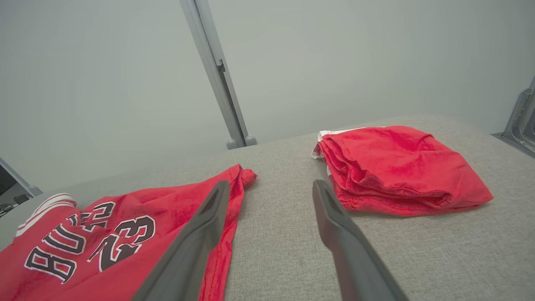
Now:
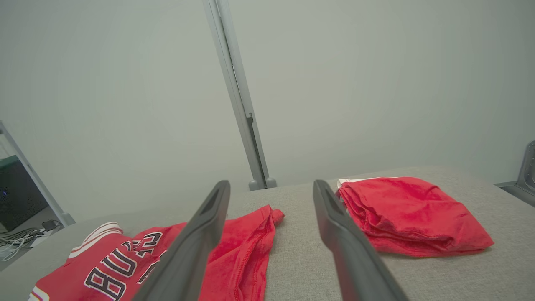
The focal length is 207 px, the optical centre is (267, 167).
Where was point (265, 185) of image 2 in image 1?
[244, 144]
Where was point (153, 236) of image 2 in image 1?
[104, 207]
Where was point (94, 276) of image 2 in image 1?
[35, 256]
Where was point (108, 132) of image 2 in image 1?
[59, 91]
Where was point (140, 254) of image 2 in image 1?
[88, 228]
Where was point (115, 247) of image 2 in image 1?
[60, 222]
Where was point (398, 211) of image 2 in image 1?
[386, 165]
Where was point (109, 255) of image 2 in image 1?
[52, 231]
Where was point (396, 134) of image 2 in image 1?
[385, 82]
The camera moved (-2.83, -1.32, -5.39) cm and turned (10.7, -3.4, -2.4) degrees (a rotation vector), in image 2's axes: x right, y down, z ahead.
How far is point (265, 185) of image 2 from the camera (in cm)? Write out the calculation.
In image 1: (244, 144)
Lens distortion: small
Without the rotation = (244, 144) rotated by (-10.7, 3.4, 2.4) degrees = (257, 182)
Disparity in x = 257 − 265 = -8 px, too small to triangulate
Depth by eye ≈ 86.2 cm
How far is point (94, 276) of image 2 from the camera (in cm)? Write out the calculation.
In image 1: (35, 256)
Lens distortion: too large to triangulate
Depth by eye ≈ 28.1 cm
